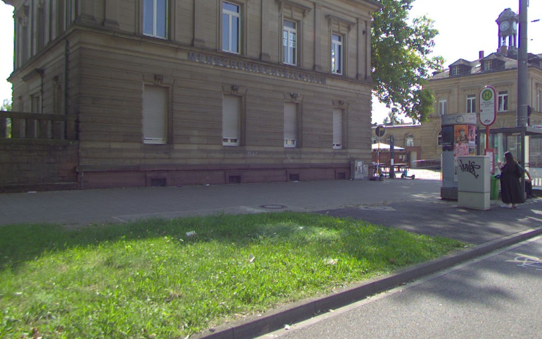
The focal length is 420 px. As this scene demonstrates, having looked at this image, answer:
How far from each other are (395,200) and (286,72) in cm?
897

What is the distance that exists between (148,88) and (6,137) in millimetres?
4892

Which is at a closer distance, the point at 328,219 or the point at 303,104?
the point at 328,219

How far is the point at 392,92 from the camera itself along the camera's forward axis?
33.0m

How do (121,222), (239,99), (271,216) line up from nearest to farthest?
(121,222)
(271,216)
(239,99)

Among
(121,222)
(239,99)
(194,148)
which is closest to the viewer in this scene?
(121,222)

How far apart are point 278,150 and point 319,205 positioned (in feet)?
26.8

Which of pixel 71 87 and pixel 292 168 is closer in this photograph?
pixel 71 87

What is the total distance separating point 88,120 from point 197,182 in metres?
4.59

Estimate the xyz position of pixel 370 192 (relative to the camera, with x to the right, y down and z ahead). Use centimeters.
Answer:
(365, 81, 1536)

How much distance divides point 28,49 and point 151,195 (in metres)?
12.8

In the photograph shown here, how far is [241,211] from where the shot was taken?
1012 centimetres

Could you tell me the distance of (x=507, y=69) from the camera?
142ft

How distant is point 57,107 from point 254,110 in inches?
310

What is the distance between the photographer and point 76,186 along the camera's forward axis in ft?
45.3

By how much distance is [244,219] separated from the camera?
27.2 feet

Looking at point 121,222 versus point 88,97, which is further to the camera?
point 88,97

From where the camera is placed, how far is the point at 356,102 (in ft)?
75.6

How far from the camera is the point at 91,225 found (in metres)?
7.43

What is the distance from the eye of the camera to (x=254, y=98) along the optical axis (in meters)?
18.4

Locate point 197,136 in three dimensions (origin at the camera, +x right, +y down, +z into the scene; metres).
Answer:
(-2.92, -1.24, 16.70)

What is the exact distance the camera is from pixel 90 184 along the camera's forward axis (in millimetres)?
14112

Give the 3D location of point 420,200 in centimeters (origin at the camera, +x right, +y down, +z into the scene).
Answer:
(483, 94, 1356)
